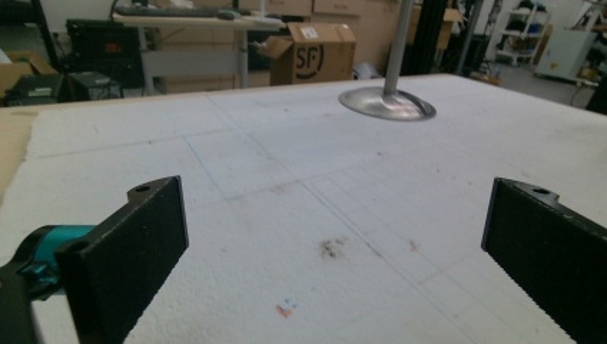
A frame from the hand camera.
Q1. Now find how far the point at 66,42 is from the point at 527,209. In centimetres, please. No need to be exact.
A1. 314 centimetres

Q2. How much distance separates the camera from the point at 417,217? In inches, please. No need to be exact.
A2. 9 inches

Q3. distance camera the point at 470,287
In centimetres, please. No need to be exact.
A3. 18 centimetres

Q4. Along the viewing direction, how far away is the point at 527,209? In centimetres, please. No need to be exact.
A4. 8 centimetres

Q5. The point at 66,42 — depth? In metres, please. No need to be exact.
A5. 2.38 metres

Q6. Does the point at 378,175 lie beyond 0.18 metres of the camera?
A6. yes

